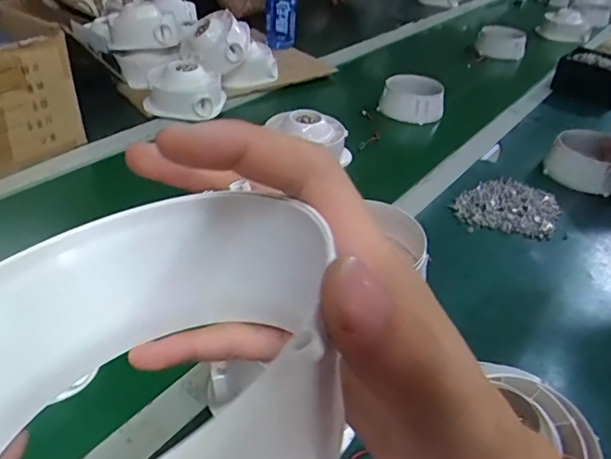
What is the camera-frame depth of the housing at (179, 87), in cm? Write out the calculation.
Edge pixels: (143, 100), (226, 100)
True span across the line of sight ~ 15.0 cm
Span in the image = 226 - 143 = 83 px
Focal length ~ 500 px
Distance = focal length * true span / span in the image = 500 * 15.0 / 83 = 90.4 cm
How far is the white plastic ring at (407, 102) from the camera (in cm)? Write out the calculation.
Edge pixels: (379, 100), (444, 100)
True span across the line of sight ~ 13.1 cm
Span in the image = 444 - 379 = 65 px
Distance = focal length * true span / span in the image = 500 * 13.1 / 65 = 100.8 cm
